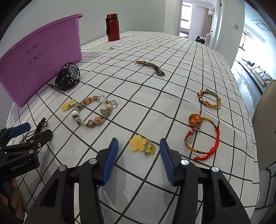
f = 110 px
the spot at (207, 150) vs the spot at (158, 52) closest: the spot at (207, 150)
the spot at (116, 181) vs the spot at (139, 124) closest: the spot at (116, 181)
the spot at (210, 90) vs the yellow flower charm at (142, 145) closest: the yellow flower charm at (142, 145)
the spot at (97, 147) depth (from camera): 12.3 cm
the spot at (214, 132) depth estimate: 13.5 cm
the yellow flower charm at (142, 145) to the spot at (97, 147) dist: 5.8 cm
